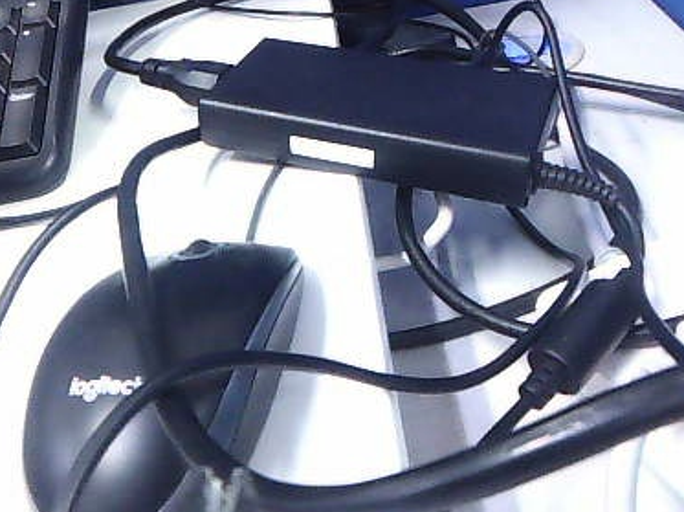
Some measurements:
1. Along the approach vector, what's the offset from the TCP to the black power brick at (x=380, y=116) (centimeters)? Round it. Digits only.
21
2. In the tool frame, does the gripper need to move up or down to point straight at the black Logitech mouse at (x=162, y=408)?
down
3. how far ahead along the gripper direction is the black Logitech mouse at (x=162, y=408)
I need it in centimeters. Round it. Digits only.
6
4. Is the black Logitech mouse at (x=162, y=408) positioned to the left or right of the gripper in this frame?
left
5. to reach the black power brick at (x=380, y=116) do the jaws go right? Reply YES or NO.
YES
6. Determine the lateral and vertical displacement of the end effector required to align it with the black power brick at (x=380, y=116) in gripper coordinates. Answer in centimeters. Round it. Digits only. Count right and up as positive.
[4, -7]
